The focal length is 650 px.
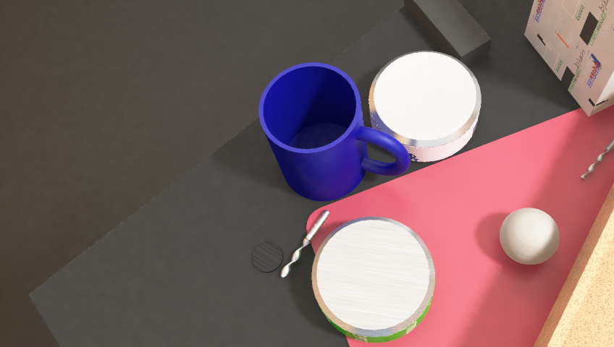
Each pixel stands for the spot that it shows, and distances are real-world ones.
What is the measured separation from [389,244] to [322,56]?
45.70 inches

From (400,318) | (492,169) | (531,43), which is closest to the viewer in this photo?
(400,318)

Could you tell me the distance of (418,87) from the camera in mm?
500

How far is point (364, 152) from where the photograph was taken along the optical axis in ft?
1.600

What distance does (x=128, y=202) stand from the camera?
1483 mm

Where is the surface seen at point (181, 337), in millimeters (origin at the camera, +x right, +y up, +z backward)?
(-93, -123, -485)

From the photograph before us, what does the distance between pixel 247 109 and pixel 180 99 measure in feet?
0.565

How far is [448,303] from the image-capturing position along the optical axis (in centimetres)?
46.6

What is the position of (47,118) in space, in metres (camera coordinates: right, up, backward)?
(-0.639, 0.136, -1.605)

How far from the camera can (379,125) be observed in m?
0.496

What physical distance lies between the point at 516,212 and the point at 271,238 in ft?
0.600

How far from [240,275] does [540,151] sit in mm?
250

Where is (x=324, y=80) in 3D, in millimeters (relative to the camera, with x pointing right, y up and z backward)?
(13, 67, -469)

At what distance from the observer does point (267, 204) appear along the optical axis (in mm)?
518

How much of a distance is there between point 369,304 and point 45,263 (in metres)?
1.195

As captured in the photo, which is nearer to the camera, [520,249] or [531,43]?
[520,249]

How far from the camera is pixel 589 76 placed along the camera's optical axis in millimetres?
479

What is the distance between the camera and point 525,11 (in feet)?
1.819

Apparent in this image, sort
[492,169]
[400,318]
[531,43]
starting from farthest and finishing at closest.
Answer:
[531,43] > [492,169] > [400,318]

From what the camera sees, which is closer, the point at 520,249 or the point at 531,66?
the point at 520,249

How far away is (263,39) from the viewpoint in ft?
5.275

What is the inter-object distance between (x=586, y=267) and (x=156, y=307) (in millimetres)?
305

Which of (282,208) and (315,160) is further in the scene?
(282,208)
